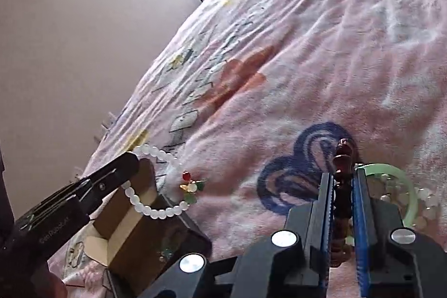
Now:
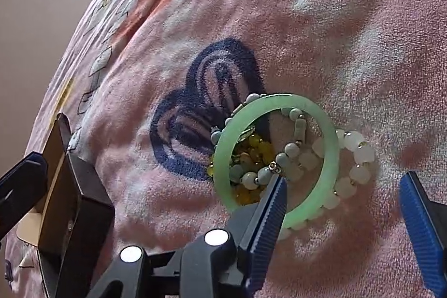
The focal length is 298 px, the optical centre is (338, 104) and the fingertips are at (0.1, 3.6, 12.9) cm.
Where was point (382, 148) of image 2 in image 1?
[443, 197]
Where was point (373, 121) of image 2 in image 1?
[437, 181]
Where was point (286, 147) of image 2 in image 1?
[380, 198]
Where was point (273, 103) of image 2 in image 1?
[369, 170]
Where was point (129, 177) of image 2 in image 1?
[233, 219]
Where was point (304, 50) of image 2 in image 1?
[390, 136]
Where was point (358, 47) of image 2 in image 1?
[427, 135]
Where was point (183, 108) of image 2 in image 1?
[293, 170]
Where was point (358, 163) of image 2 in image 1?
[428, 206]
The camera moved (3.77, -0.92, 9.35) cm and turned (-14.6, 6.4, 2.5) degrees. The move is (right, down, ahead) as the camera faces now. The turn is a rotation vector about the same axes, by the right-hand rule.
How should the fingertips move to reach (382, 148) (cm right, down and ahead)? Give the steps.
Same point in image 1: (443, 197)
Lens distortion: too large to triangulate
Depth by eye ≈ 13.8 cm
Right of the camera = (x - centre x) * depth / focal length = (382 - 338) * 13.8 / 298 = 2.0 cm
Down from the camera = (y - centre y) * depth / focal length = (148 - 104) * 13.8 / 298 = 2.0 cm
Offset = (right, down, depth) - fingertips = (2.0, 2.0, 13.8) - (0.1, 3.6, 12.9) = (1.9, -1.6, 0.9) cm
Between the fingers? maybe
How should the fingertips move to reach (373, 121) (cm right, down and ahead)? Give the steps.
Same point in image 1: (437, 181)
Lens distortion: too large to triangulate
Depth by eye ≈ 14.4 cm
Right of the camera = (x - centre x) * depth / focal length = (373 - 338) * 14.4 / 298 = 1.7 cm
Down from the camera = (y - centre y) * depth / focal length = (121 - 104) * 14.4 / 298 = 0.8 cm
Offset = (right, down, depth) - fingertips = (1.7, 0.8, 14.4) - (0.1, 3.6, 12.9) = (1.6, -2.8, 1.5) cm
Between the fingers? no
